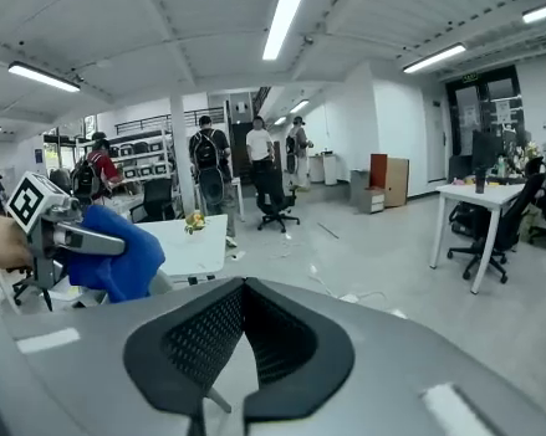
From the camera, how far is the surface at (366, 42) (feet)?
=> 6.9
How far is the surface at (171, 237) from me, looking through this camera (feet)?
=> 3.1
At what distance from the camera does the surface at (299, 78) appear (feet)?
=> 10.8
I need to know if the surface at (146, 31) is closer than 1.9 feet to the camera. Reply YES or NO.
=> NO
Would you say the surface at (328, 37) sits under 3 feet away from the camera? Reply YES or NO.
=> NO
